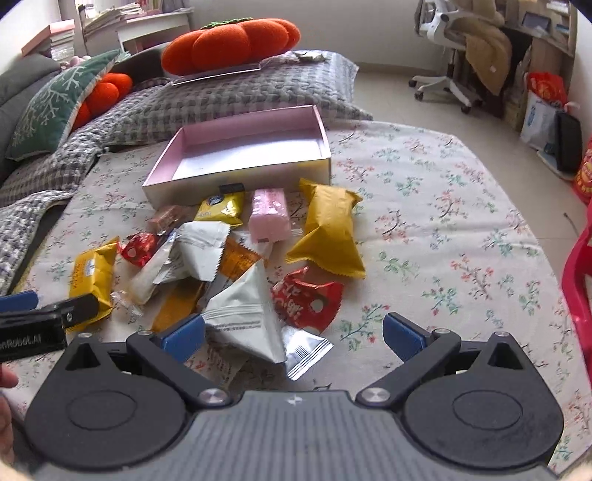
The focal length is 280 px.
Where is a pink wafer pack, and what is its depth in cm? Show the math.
Location: (270, 219)
Opposite edges: (250, 217), (288, 213)
Span in the image = √((288 − 250)² + (217 − 213)²) = 38 px
True span ≈ 3.7 cm
Distance = focal length × true span ÷ span in the image = 280 × 3.7 ÷ 38 = 27.3 cm
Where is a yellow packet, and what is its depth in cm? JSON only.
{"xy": [328, 244], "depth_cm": 24.7}
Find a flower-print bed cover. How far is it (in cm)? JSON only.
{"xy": [451, 256], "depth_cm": 26.4}
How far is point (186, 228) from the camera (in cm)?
24.1
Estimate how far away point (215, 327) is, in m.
0.179
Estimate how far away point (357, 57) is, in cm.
180.7
